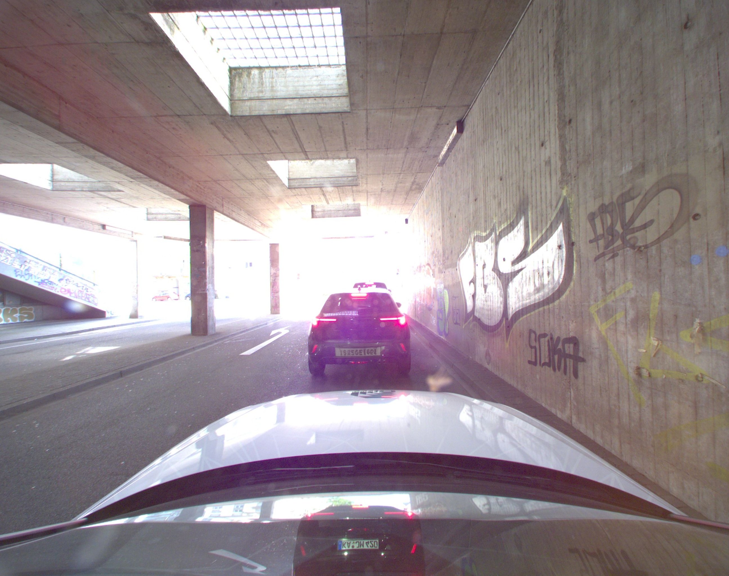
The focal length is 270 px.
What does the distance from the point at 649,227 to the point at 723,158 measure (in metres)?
0.52

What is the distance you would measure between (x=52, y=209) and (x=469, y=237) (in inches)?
624

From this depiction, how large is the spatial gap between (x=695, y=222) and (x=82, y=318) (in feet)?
74.6

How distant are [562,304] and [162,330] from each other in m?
12.6

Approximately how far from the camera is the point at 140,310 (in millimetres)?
15759

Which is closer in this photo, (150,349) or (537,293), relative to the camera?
(537,293)

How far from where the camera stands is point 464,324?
5813mm

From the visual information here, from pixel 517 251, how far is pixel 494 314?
3.78ft

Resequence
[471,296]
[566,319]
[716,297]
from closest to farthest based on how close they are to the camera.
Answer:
[716,297] < [566,319] < [471,296]

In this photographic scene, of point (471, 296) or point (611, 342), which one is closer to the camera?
point (611, 342)

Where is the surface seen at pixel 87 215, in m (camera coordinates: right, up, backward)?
(-12.23, 3.03, -11.81)

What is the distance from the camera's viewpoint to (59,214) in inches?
459

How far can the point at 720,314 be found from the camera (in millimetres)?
1600

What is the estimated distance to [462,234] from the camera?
584 centimetres

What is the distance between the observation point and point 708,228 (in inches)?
64.7

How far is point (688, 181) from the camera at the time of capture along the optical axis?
1740mm

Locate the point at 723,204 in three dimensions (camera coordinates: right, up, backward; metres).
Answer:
(2.05, 0.47, -1.58)

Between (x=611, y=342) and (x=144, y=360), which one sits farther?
(x=144, y=360)

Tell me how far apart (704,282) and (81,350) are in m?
11.2

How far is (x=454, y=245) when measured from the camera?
641 centimetres

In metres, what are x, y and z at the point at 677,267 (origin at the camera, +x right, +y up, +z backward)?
(2.05, 0.12, -1.81)

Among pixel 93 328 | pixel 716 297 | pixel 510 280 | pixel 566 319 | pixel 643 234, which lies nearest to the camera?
pixel 716 297

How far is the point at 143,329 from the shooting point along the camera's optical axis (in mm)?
11393
